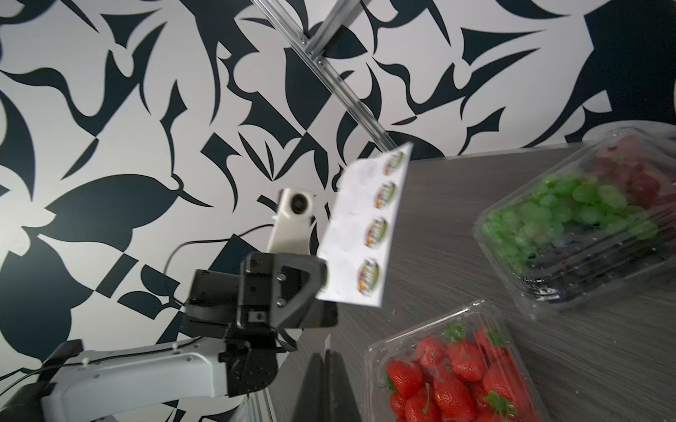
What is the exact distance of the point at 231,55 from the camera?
2.000ft

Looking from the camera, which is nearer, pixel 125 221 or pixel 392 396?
pixel 392 396

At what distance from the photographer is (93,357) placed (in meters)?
0.277

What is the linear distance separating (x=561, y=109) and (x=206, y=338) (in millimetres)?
622

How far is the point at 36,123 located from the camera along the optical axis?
0.466 metres

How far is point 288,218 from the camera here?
27.7cm

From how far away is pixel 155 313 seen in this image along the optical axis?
23.01 inches

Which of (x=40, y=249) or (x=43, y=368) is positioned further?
(x=40, y=249)

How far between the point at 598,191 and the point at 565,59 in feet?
0.667

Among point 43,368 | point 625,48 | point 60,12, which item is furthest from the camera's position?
point 60,12

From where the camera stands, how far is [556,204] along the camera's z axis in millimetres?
314

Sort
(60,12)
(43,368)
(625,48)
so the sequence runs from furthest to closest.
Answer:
1. (60,12)
2. (625,48)
3. (43,368)

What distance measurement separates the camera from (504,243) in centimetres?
34.4

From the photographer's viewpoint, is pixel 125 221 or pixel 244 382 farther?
pixel 125 221

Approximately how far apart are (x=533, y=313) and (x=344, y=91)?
2.102ft

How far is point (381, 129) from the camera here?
78.3 centimetres

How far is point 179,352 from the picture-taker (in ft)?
0.959

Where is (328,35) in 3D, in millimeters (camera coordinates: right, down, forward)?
(-22, -360, 569)

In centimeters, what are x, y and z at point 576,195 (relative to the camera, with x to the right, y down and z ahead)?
(27.4, -1.6, 30.4)

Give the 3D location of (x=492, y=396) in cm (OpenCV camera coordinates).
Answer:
(15.7, 17.7, 26.1)

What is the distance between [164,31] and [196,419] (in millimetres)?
890

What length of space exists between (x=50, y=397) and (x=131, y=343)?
39.6 centimetres

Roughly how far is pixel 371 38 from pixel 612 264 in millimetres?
522
